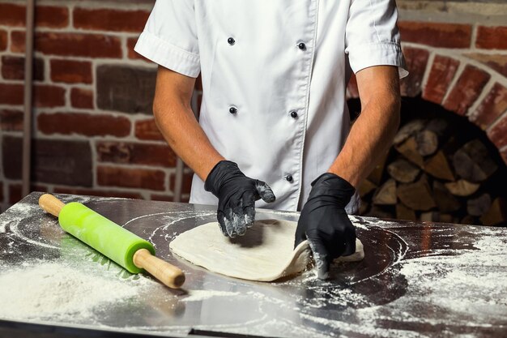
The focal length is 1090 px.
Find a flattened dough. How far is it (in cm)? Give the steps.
Location: (249, 250)
Edges: (169, 246), (364, 255)
Apparent size = sqrt((364 - 169)^2 + (255 - 246)^2) = 195 px
Actual size: about 33.1 cm
Distance from the camera = focal length * actual size / apparent size = 1090 * 33.1 / 195 = 185.0 cm
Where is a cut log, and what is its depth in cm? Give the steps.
Location: (474, 162)
Edges: (458, 149), (489, 176)
Apparent size = sqrt((489 - 458)^2 + (176 - 149)^2) = 41 px
Actual size: about 11.1 cm
Distance from the camera = focal length * actual size / apparent size = 1090 * 11.1 / 41 = 295.1 cm
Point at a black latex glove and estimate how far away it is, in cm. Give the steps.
Location: (327, 221)
Edges: (324, 278), (330, 173)
Apparent size = sqrt((330 - 324)^2 + (278 - 173)^2) = 105 px
Actual size: about 17.5 cm
Distance from the camera = focal length * actual size / apparent size = 1090 * 17.5 / 105 = 181.7 cm
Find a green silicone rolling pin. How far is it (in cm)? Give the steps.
Location: (112, 239)
Edges: (40, 197), (183, 281)
Apparent size = sqrt((183 - 40)^2 + (281 - 197)^2) = 166 px
Actual size: about 27.3 cm
Distance from the camera = focal length * actual size / apparent size = 1090 * 27.3 / 166 = 179.3 cm
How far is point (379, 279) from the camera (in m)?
1.765
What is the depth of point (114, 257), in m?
1.770
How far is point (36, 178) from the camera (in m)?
3.238
